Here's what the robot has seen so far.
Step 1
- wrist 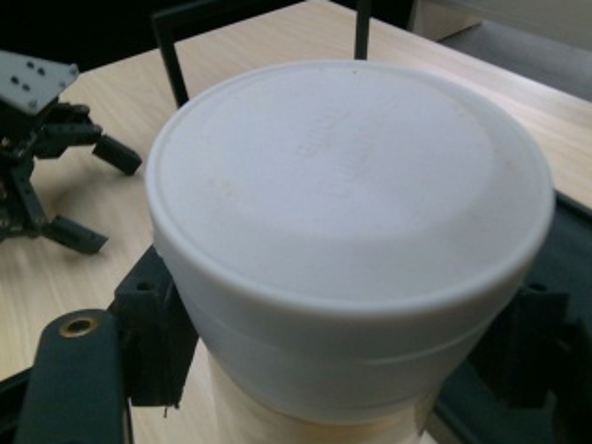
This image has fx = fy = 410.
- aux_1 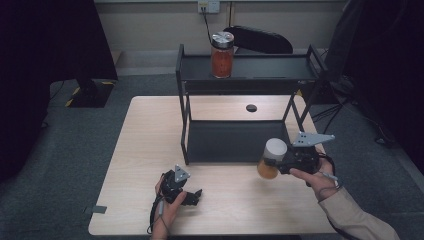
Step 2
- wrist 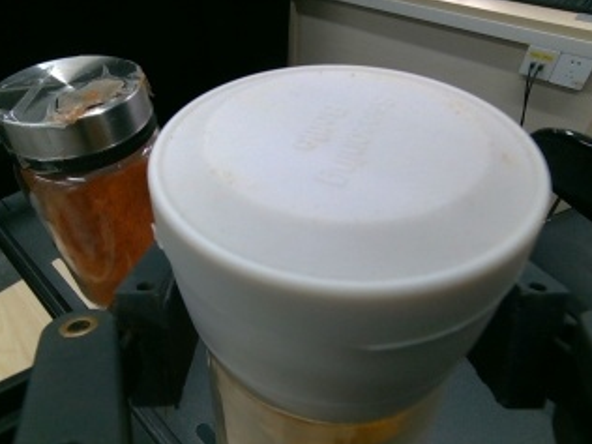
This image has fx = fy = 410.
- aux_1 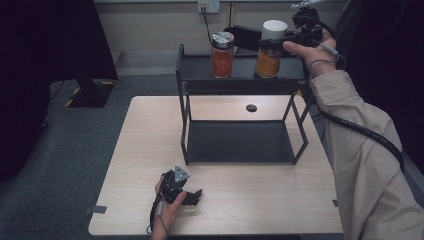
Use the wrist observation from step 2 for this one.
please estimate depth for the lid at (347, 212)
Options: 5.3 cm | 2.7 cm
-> 5.3 cm
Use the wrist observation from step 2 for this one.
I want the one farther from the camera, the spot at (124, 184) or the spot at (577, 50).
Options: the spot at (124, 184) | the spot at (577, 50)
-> the spot at (577, 50)
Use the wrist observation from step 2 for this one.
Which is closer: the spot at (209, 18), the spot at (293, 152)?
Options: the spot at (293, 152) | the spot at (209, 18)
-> the spot at (293, 152)
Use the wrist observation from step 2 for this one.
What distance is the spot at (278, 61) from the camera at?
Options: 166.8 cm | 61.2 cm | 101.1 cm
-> 166.8 cm
